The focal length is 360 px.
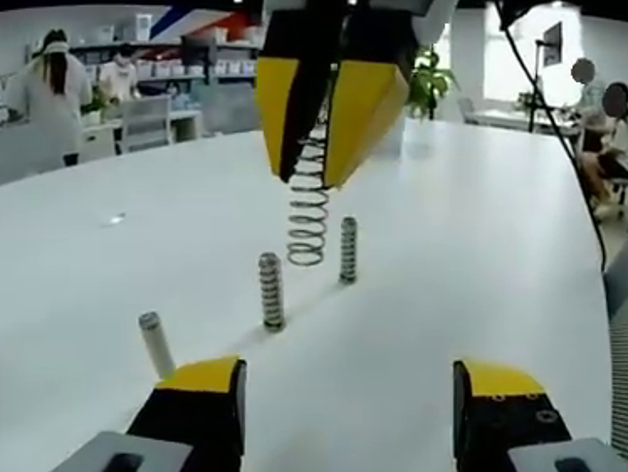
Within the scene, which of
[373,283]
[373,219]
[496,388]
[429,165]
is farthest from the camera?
[429,165]

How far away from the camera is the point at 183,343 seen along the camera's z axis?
9.26 inches

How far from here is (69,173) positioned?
2.555 ft

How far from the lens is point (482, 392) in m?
0.085

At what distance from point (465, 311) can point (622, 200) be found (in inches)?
129.98

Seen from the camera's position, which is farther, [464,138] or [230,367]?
[464,138]

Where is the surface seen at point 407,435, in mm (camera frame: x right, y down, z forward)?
(45, 107, 162)

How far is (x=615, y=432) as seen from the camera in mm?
132

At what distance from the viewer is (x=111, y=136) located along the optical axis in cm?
246.0

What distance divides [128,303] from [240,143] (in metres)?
0.884

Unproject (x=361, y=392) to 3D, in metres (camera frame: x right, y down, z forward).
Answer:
(0.026, 0.093, 0.194)

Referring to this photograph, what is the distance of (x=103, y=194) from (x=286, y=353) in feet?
1.801

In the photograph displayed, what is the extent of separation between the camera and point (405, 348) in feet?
0.748

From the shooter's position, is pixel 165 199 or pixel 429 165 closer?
pixel 165 199

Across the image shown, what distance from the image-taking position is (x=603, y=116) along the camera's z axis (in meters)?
2.252

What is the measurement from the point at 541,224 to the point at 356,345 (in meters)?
0.346

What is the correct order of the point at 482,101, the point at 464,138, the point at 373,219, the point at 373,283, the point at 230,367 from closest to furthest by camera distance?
the point at 230,367, the point at 373,283, the point at 373,219, the point at 464,138, the point at 482,101

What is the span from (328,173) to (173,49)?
5842mm

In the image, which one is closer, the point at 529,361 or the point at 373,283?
the point at 529,361

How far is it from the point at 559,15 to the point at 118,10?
6670 mm

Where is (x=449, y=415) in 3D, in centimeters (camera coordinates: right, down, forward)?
(7.1, 10.3, 17.0)

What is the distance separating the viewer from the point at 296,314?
0.271m

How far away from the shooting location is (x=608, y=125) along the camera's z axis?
2207mm
